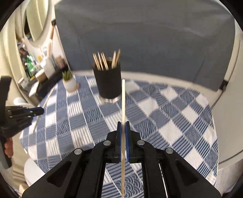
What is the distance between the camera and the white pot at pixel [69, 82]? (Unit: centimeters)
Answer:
43.5 centimeters
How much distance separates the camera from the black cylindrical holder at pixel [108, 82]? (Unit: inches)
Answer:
13.3 inches
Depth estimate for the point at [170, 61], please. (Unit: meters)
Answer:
0.426 meters
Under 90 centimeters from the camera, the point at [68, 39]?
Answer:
Yes
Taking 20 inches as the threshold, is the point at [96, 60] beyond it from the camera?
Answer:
No
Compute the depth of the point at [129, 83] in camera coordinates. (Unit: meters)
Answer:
0.492 meters
